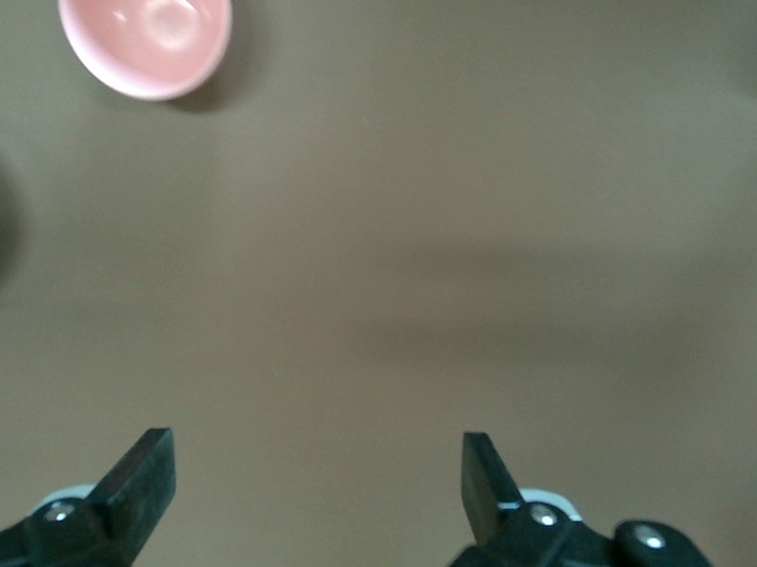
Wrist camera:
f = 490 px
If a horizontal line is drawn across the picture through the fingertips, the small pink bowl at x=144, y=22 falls above it.
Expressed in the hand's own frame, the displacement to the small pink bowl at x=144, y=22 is 17.4 cm to the left, 24.4 cm up and 30.2 cm forward.
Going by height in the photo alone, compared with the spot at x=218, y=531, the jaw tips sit higher.
